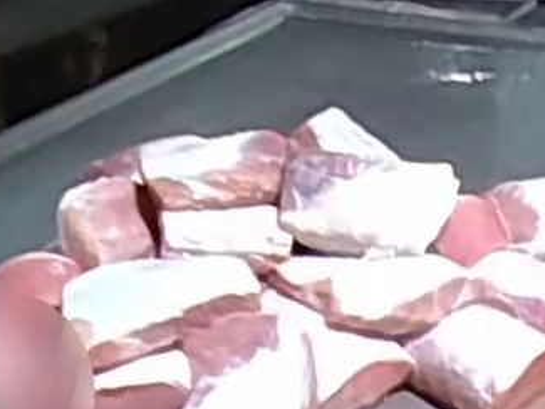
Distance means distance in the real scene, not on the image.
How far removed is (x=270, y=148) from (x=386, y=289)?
214mm

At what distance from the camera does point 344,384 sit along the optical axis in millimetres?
1060

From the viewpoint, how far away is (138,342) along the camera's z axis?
40.54 inches

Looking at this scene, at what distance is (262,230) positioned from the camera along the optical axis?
3.907ft

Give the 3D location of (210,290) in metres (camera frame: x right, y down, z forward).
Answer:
(-0.059, 0.082, 1.104)

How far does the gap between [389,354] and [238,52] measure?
4.653 feet

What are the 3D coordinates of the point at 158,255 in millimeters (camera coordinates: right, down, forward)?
(-115, 52, 1174)

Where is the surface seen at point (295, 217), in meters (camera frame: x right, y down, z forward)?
(0.024, 0.013, 1.173)

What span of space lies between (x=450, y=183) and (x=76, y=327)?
433 mm

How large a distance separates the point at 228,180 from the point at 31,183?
0.614 m

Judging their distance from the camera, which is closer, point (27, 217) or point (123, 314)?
point (123, 314)

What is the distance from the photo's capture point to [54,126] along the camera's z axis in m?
2.052

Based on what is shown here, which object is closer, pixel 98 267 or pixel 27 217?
pixel 98 267

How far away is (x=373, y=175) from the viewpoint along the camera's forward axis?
46.51 inches

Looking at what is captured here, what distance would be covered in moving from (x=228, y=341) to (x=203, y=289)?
0.328ft

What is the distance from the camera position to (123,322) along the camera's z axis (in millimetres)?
1061

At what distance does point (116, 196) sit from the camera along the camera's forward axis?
1.213 meters

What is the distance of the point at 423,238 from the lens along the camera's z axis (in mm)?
1131

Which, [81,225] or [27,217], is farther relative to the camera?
[27,217]

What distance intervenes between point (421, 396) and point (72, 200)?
0.397 meters

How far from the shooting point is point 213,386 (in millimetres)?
993
